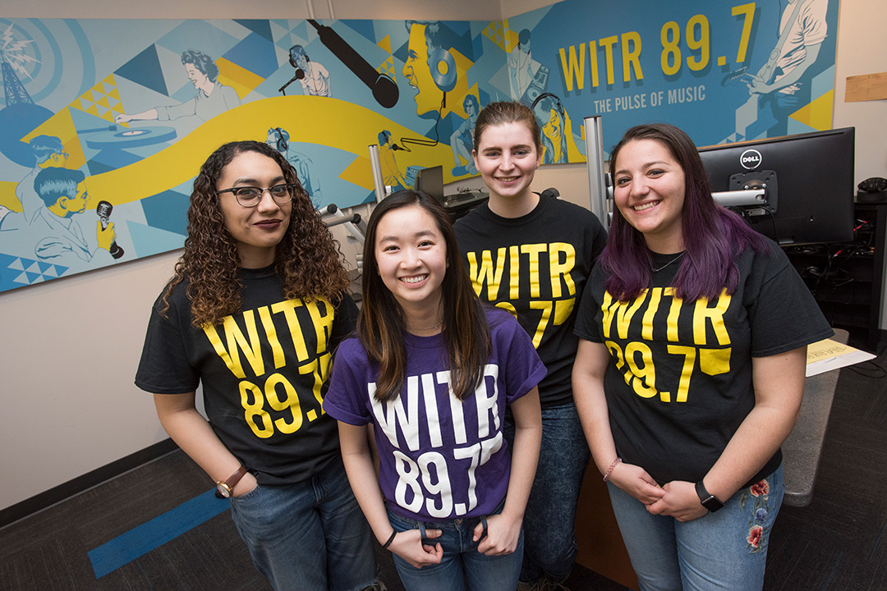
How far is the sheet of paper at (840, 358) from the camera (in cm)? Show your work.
Edges: (805, 375), (876, 356)
Physical span ≈ 21.3 cm
Span in the image = sqrt((876 - 805)^2 + (375 - 356)^2) = 73 px
Focal length ≈ 510 px
Depth = focal length * physical span / span in the image = 510 * 21.3 / 73 = 148.8 cm
